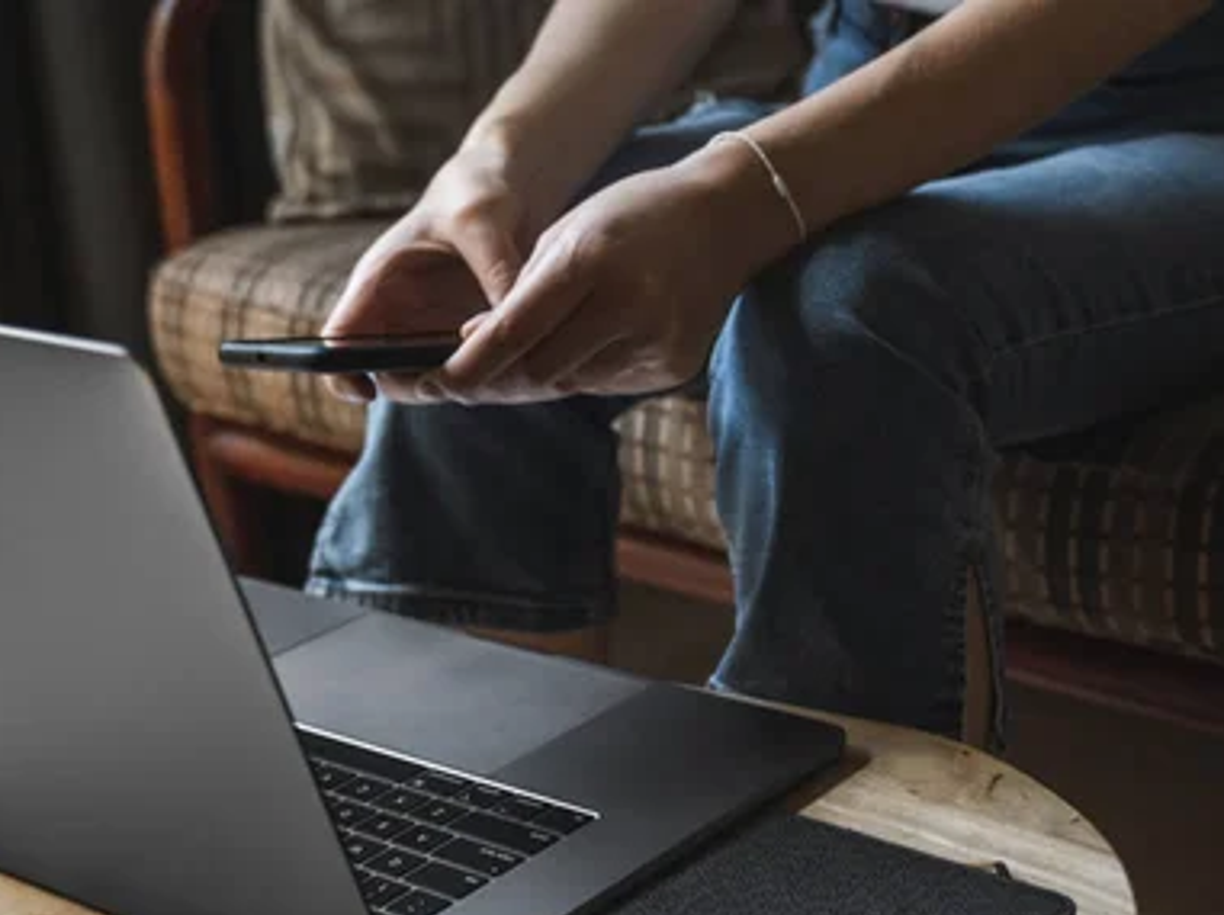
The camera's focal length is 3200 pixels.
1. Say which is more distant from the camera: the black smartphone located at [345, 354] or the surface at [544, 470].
The surface at [544, 470]
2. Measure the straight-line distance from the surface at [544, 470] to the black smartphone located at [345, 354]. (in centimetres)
21.6 centimetres
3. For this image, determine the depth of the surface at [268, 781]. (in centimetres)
94.6 centimetres
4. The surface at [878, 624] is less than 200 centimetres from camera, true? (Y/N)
Y
